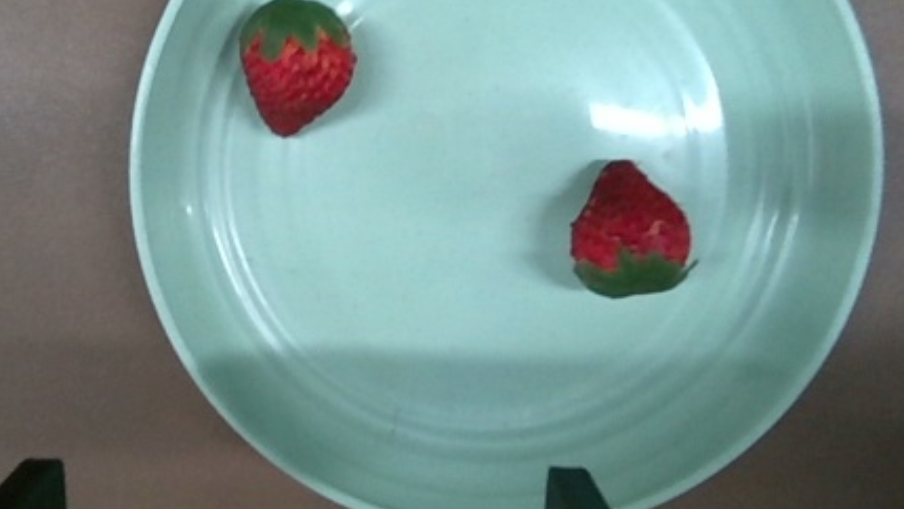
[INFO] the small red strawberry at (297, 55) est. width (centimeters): 3.0
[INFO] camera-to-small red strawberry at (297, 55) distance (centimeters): 20.6
